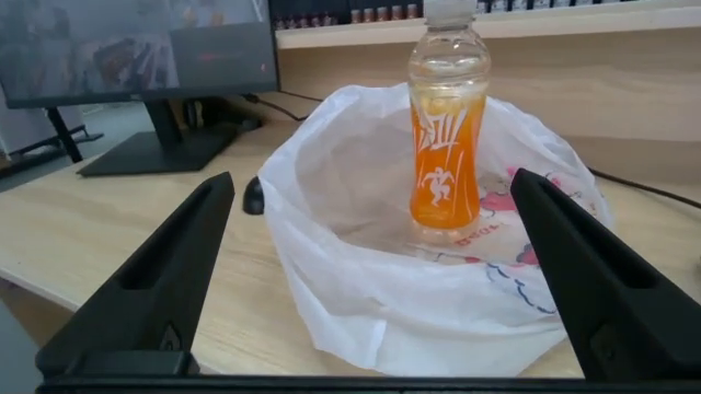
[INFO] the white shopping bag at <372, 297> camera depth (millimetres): 248
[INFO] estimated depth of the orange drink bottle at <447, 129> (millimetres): 297
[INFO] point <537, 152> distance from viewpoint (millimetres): 374
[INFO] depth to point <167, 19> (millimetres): 541
